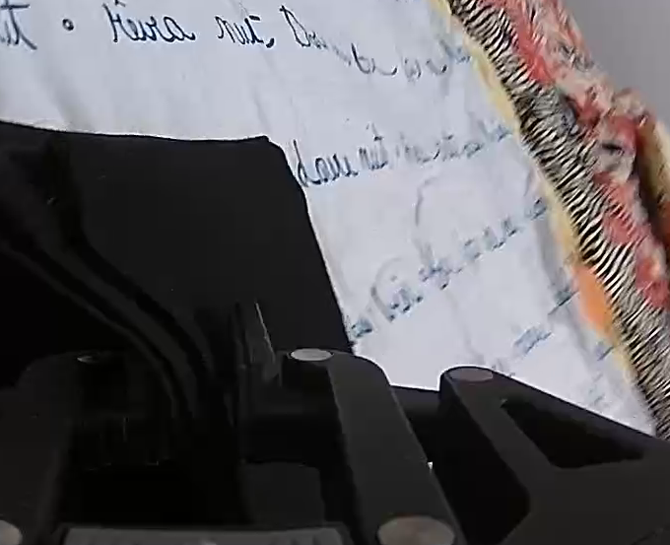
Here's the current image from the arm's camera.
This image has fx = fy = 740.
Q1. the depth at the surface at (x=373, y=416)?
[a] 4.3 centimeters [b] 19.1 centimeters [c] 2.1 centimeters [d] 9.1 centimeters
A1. d

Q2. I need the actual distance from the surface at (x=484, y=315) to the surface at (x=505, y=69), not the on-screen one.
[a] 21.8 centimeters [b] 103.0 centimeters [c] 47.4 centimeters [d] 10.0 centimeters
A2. c

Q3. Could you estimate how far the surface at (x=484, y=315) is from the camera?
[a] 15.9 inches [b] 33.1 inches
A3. a

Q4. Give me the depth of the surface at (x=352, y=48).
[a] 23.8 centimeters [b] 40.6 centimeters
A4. b

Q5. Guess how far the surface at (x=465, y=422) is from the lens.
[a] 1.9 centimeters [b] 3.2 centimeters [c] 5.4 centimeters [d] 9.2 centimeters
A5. d

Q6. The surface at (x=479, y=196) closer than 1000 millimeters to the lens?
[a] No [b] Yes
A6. b

